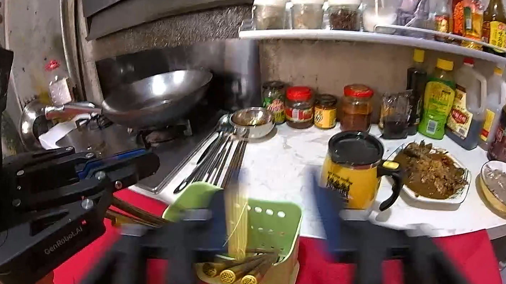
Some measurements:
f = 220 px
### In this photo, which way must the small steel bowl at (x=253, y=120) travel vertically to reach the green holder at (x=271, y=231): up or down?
down

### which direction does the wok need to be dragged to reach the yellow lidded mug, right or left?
right

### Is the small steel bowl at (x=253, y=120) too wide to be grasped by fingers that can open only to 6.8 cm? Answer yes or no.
yes

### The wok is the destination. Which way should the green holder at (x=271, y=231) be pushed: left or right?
left

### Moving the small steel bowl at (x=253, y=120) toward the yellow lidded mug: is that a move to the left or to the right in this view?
right

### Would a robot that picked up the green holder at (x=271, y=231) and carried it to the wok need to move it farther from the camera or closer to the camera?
farther

